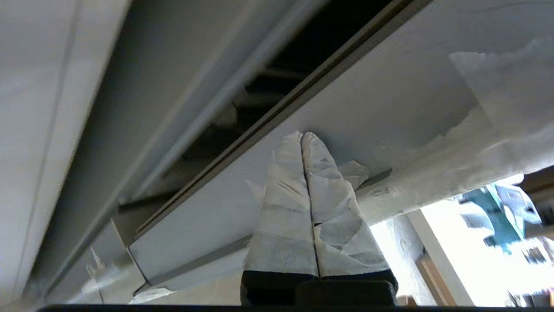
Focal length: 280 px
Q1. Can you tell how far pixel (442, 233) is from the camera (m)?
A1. 0.680

